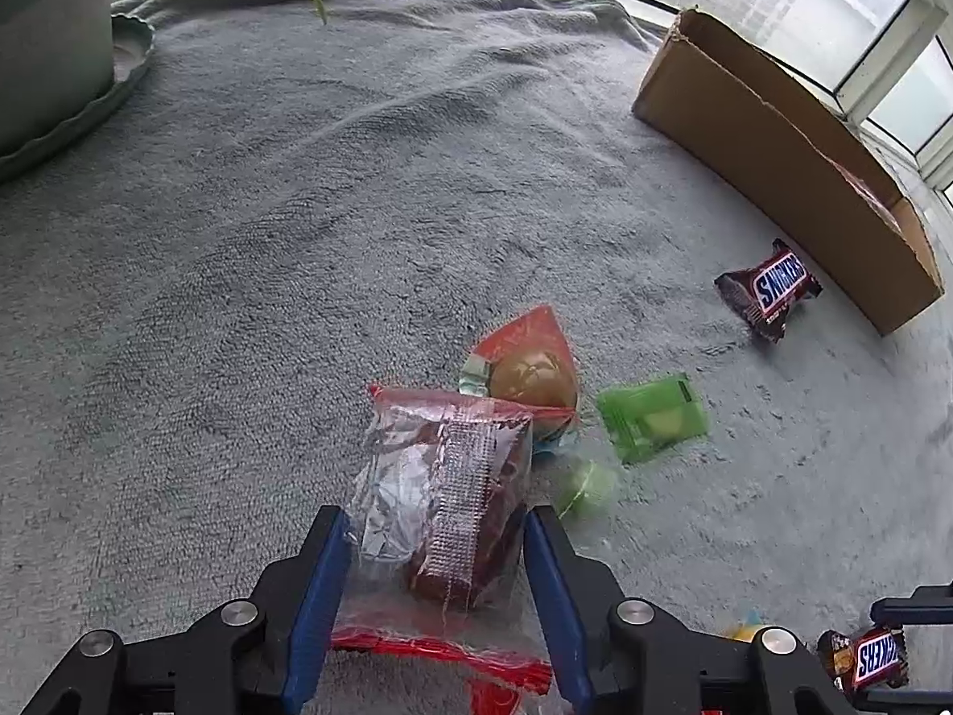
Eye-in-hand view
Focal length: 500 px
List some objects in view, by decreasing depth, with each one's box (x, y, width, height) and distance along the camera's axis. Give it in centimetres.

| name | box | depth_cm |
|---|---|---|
| brown cardboard box | [633, 10, 310, 325] | 21.0 |
| green candy | [596, 373, 112, 92] | 15.5 |
| green candy | [555, 460, 62, 59] | 13.2 |

